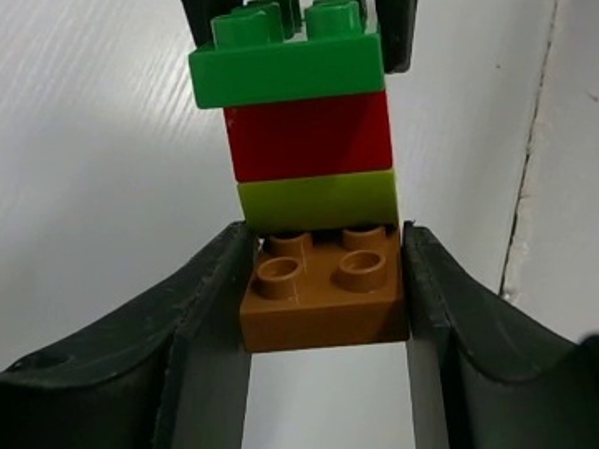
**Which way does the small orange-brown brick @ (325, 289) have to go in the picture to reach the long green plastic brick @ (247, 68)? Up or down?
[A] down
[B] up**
B

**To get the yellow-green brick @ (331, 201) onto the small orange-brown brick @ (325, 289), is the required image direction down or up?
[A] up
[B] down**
B

